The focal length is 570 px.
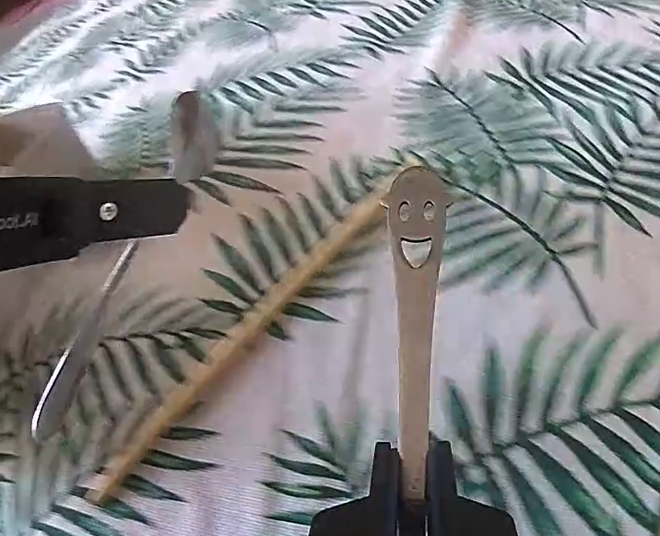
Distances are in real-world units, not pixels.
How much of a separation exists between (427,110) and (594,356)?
0.161 m

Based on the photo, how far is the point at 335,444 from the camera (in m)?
0.174

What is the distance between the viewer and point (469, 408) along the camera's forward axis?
170mm

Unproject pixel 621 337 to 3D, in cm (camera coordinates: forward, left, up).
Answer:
(17.1, -9.7, -2.2)

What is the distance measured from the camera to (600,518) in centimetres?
13.5

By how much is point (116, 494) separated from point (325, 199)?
0.151 m

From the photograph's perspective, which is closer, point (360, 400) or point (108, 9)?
point (360, 400)

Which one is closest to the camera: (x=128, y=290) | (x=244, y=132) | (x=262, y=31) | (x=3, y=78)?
(x=128, y=290)

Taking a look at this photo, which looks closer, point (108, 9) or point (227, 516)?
point (227, 516)

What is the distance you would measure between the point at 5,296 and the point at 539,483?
257mm

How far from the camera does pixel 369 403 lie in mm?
181

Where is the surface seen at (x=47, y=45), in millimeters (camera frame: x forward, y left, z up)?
(599, 353, 276)

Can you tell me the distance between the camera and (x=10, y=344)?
0.252 metres

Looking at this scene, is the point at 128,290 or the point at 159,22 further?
the point at 159,22

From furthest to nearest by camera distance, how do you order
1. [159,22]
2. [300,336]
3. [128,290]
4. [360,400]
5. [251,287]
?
[159,22]
[128,290]
[251,287]
[300,336]
[360,400]

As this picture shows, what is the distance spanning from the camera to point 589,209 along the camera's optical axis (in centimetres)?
21.2

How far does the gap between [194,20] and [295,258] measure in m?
0.345

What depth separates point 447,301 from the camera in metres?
0.199

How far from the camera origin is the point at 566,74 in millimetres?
279

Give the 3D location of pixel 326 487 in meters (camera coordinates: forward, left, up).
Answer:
(0.165, 0.002, -0.067)

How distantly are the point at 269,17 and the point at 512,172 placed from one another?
28.2cm

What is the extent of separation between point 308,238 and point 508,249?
83 millimetres

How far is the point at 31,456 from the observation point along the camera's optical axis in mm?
204
